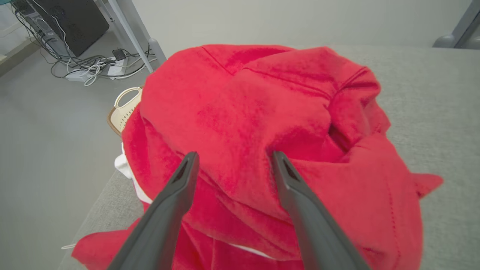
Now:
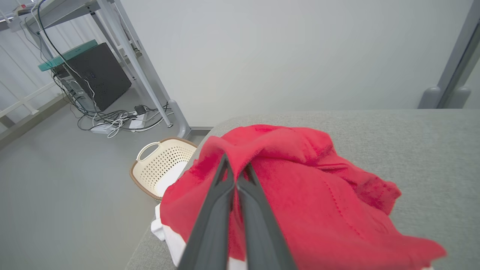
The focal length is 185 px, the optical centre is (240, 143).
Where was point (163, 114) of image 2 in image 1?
[145, 59]
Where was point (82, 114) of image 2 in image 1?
[56, 60]
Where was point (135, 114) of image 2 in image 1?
[114, 60]
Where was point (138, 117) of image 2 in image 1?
[117, 63]
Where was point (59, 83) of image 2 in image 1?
[24, 21]
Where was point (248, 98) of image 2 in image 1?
[241, 38]
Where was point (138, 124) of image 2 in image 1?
[117, 70]
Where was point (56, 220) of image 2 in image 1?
[35, 170]
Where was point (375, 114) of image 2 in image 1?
[388, 48]
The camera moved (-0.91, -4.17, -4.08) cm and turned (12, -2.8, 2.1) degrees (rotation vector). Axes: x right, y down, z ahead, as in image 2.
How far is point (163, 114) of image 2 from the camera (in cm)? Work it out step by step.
Match in image 1: (145, 59)
Lens distortion: small
Corrected for the turn = (145, 59) rotated by (-12, 2.8, -2.1) degrees = (160, 107)
Parallax in y = 107 - 114 = -7 px, too small to triangulate
Depth by eye ≈ 107.7 cm
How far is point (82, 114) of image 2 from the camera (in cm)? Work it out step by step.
Match in image 1: (56, 60)
Lens distortion: too large to triangulate
Depth by eye ≈ 158.4 cm
